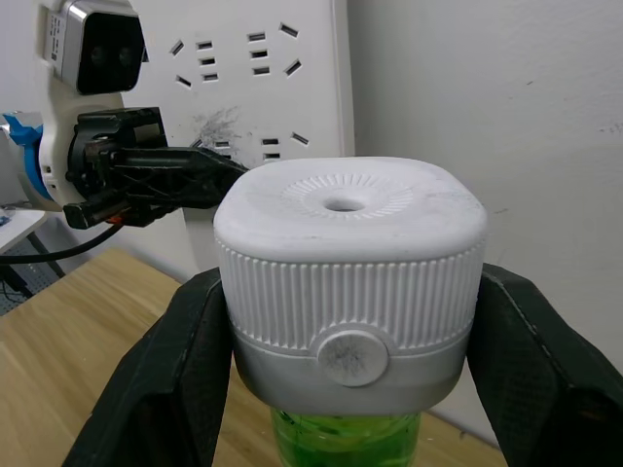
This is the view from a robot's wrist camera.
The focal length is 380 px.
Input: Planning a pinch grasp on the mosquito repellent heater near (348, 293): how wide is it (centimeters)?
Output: roughly 5.0 cm
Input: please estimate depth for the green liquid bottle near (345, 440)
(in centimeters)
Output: roughly 8.5 cm
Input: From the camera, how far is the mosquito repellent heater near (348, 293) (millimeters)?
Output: roughly 66 mm
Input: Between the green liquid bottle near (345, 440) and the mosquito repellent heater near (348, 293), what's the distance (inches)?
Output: roughly 1.6 in
